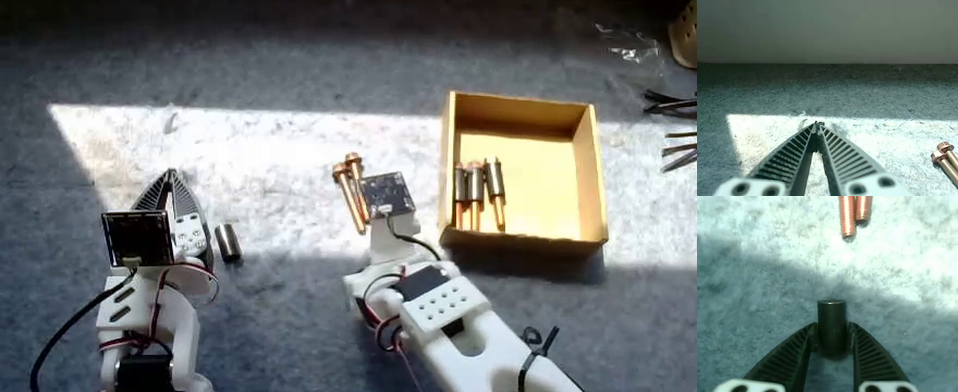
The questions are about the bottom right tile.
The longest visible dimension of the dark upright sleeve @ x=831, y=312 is four centimetres.
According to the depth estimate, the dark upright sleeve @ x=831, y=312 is eleven centimetres from the camera.
